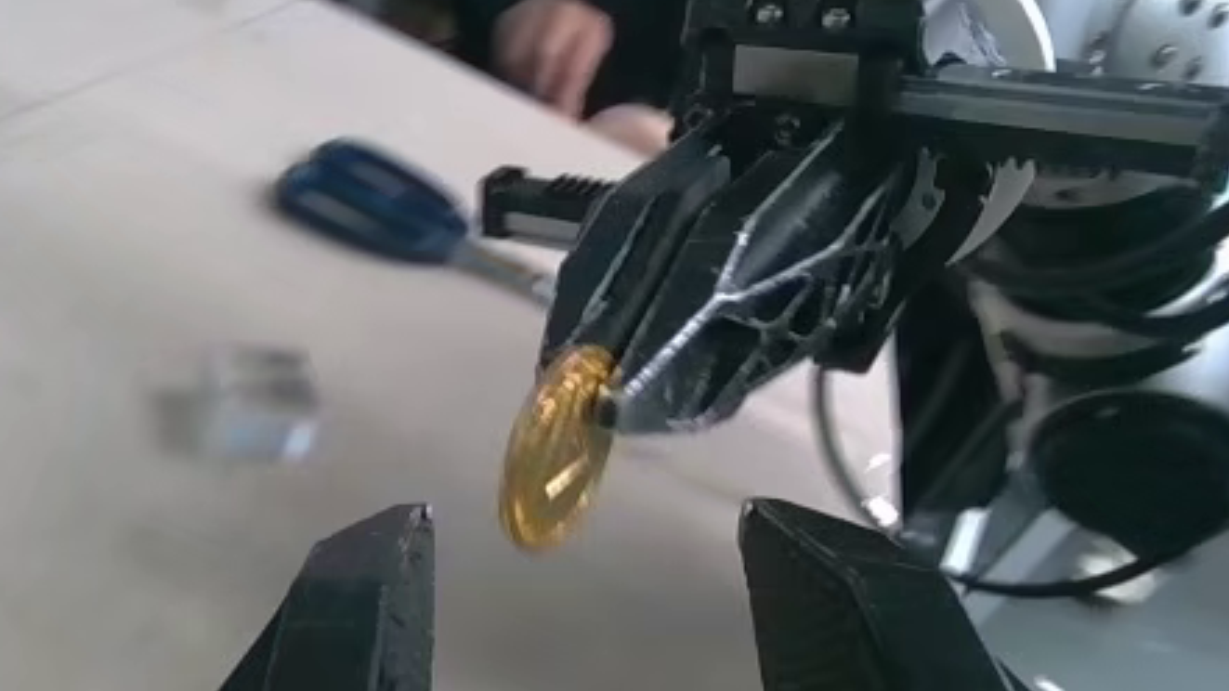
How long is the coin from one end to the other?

0.024 m

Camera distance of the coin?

0.121 m

